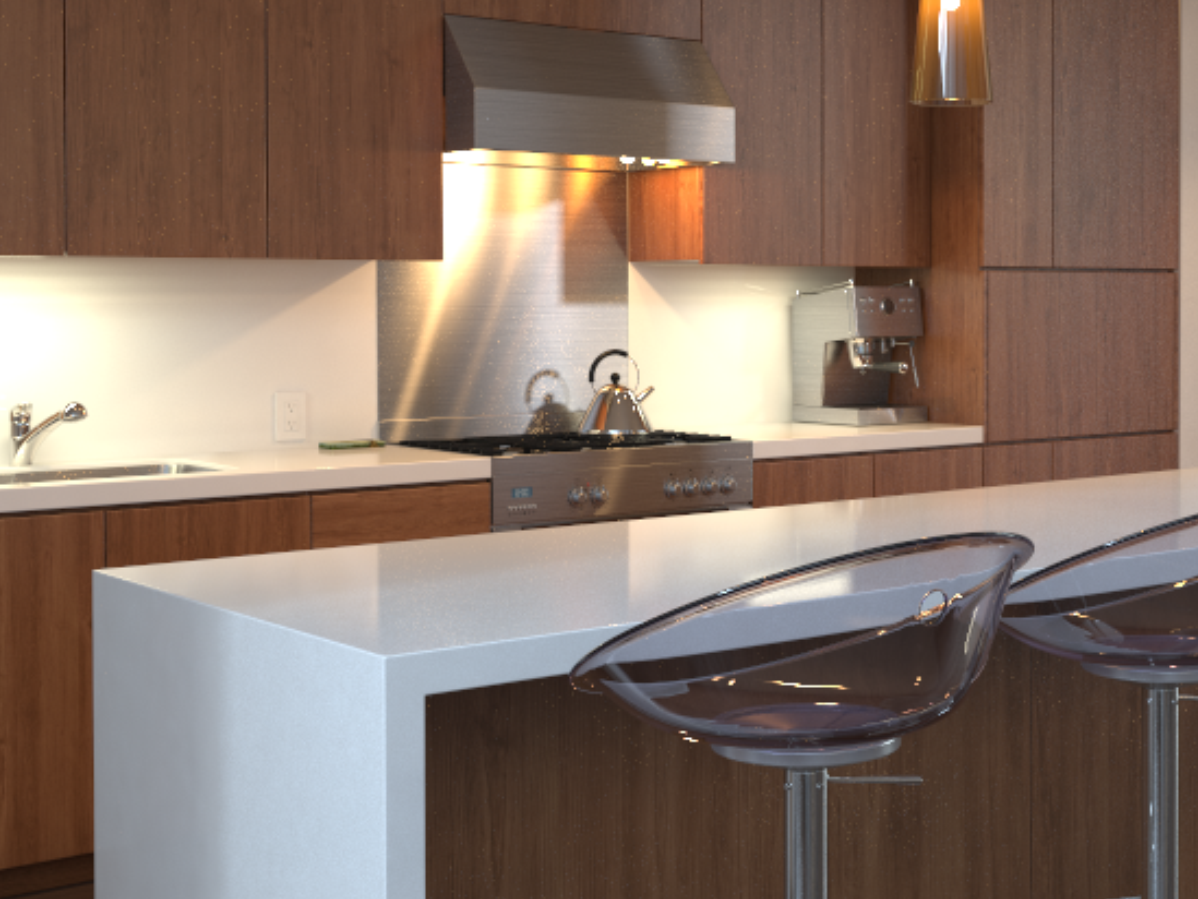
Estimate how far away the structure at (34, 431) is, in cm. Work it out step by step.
Edges: (10, 415), (87, 415)
True size ≈ 17.8 cm
Size in the image = 87 − 10 = 77 px
Focal length ≈ 1940 px
Distance from the camera = focal length × true size / size in the image = 1940 × 17.8 / 77 = 448.5 cm
